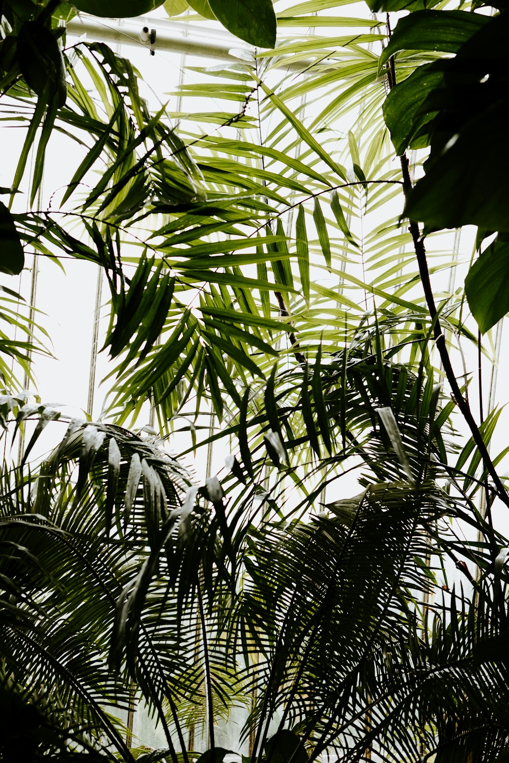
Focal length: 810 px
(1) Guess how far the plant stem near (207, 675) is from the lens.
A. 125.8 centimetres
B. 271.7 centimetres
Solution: B
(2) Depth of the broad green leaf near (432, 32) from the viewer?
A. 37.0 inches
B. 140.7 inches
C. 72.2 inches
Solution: C
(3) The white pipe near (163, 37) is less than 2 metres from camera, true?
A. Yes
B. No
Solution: B
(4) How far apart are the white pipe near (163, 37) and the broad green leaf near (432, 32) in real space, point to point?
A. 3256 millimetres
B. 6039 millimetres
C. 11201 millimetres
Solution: A
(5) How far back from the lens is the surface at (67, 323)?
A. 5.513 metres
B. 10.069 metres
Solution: A
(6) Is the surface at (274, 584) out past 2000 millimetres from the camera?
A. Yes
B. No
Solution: A
